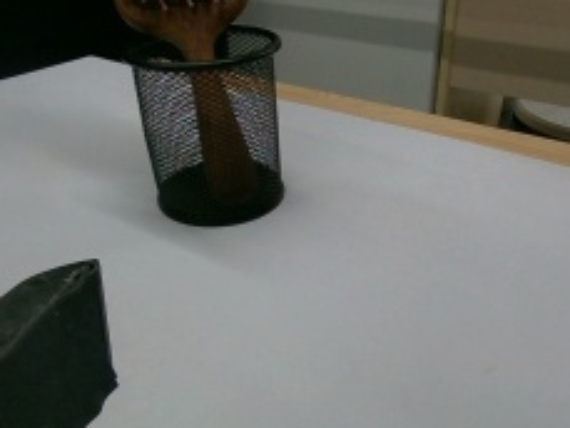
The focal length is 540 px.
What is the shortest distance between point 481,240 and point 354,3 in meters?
1.38

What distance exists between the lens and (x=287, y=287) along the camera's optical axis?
0.28m

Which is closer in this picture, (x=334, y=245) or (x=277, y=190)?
(x=334, y=245)

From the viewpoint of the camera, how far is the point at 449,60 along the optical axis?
58.52 inches

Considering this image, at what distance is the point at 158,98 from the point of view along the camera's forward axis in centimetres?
30.0

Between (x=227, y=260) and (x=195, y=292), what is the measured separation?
0.03 metres

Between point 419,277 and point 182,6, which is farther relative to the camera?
point 182,6

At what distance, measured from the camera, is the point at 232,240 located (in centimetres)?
31.8

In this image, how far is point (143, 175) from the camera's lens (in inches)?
15.74

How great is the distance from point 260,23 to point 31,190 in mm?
1517

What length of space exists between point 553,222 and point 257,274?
7.26 inches

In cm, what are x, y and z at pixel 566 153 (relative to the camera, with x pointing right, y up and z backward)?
(23.6, 5.1, -44.6)

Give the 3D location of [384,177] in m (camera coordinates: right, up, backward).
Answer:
(0.071, 0.025, -0.382)

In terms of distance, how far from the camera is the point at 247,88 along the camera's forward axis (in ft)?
0.99

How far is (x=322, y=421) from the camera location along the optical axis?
0.671ft

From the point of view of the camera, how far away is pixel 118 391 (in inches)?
8.72

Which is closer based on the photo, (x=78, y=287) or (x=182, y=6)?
(x=78, y=287)

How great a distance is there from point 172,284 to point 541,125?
1.84m

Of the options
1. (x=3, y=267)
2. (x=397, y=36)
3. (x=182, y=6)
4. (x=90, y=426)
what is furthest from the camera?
(x=397, y=36)

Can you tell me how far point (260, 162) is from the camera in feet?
1.07

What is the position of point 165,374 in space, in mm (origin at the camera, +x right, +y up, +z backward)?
(-51, -69, -230)

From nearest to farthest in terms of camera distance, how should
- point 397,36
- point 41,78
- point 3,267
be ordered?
point 3,267
point 41,78
point 397,36

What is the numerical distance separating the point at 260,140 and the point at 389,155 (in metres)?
0.13
